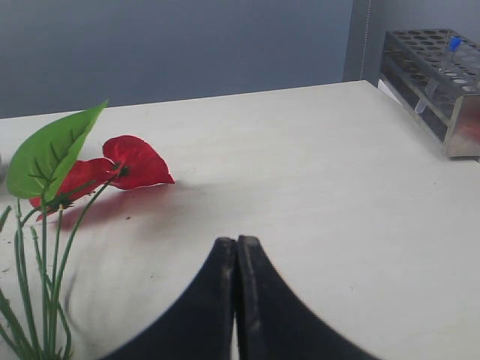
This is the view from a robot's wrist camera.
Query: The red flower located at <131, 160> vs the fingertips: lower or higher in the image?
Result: Higher.
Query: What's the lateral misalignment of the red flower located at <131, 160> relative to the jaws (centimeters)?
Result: 11.2 cm left.
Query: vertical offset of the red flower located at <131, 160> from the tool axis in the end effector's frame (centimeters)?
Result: 6.3 cm down.
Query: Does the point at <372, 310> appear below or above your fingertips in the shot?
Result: Below.
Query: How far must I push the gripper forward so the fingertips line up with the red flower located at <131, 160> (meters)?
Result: 0.274 m forward.
